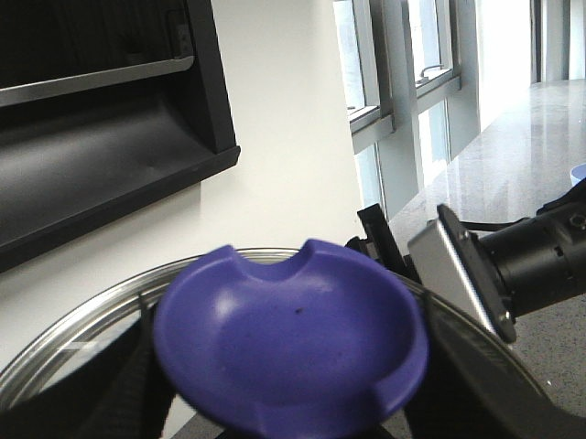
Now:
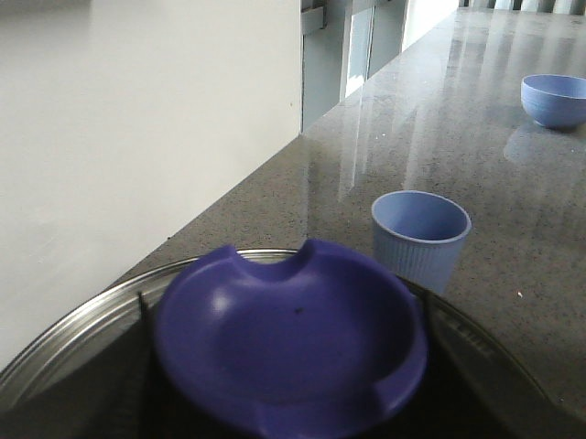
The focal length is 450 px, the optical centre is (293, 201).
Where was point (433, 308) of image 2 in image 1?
on the gripper
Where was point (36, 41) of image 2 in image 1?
[169, 234]
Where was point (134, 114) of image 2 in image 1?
hidden
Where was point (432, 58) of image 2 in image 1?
[497, 149]
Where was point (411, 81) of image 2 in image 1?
[473, 177]
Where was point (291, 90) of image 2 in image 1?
[354, 210]
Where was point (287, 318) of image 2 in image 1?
moved
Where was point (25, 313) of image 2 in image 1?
hidden
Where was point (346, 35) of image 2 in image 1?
[416, 134]
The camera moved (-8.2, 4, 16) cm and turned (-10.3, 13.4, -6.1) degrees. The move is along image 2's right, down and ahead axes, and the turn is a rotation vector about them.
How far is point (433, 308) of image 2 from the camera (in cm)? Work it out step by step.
Same point in image 1: it moves with the camera, so can't triangulate
Estimated depth ~ 9.6 cm
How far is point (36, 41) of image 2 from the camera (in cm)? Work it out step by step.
Same point in image 1: (169, 234)
Lens distortion: small
Corrected for the turn = (169, 234) rotated by (10.3, -13.4, 6.1) degrees = (46, 131)
Shift in y = 131 - 41 = 90 px
Pixels from centre = 131 - 201 = -70 px
Depth = (focal length * move down - pixels from centre * move ahead) / shift = (450 * 4 - (-70) * 16) / 90 = (1800 - (-1120)) / 90 = 2920 / 90 = 32.4 cm
